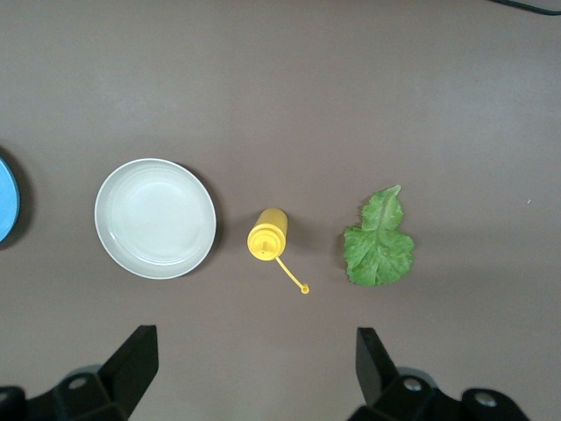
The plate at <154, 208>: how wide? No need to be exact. Roughly 20 centimetres.
